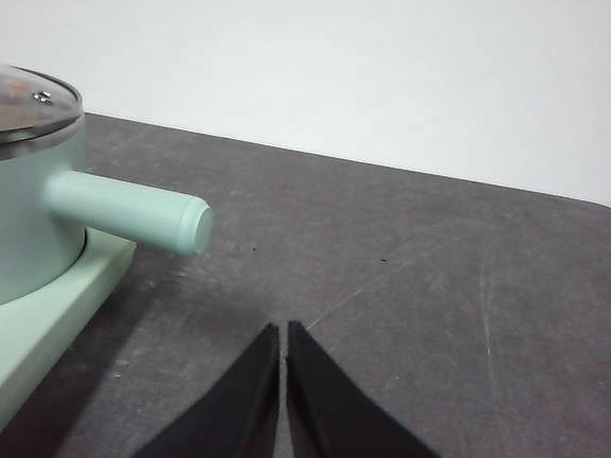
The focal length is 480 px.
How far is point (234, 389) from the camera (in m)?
0.087
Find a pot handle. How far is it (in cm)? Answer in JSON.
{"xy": [172, 221], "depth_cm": 23.3}
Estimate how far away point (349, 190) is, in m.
0.618
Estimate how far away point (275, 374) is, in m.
0.106
